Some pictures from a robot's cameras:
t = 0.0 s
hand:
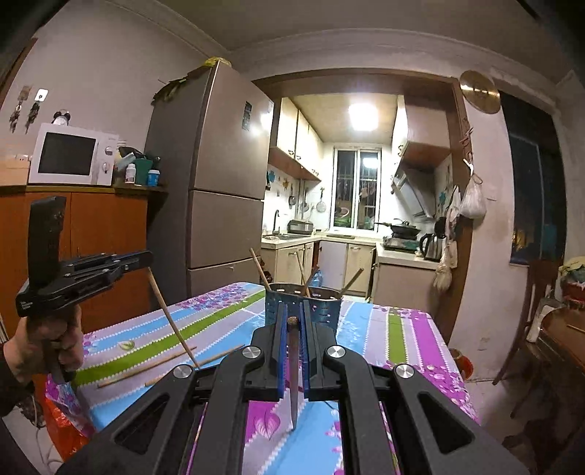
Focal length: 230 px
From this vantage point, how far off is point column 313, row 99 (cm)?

approximately 205.1 cm

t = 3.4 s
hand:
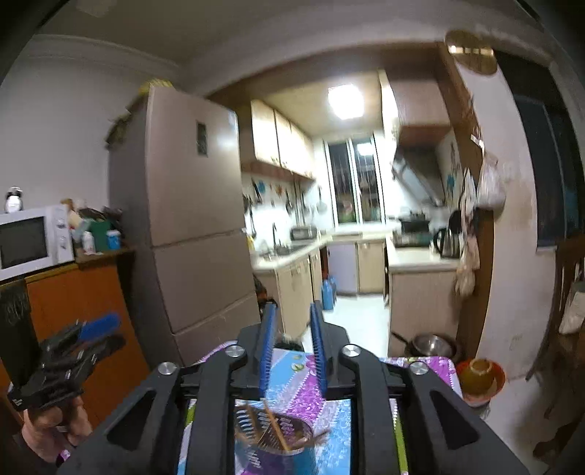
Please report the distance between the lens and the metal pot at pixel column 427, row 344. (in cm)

approximately 117.3 cm

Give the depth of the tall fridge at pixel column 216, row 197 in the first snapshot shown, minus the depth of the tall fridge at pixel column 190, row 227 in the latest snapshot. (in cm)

13.1 cm

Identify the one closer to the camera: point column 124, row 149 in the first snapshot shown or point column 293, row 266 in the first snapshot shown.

point column 124, row 149 in the first snapshot shown

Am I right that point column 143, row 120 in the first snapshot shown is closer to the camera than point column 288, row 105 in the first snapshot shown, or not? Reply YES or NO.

YES

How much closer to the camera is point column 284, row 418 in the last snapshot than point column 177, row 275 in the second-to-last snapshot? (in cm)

69.1 cm

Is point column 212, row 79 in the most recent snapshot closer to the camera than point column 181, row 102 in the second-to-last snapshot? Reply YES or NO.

NO

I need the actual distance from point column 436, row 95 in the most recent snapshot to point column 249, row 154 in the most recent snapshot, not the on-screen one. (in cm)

approximately 152.1 cm

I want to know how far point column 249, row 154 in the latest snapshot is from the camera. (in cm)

approximately 175.9 cm

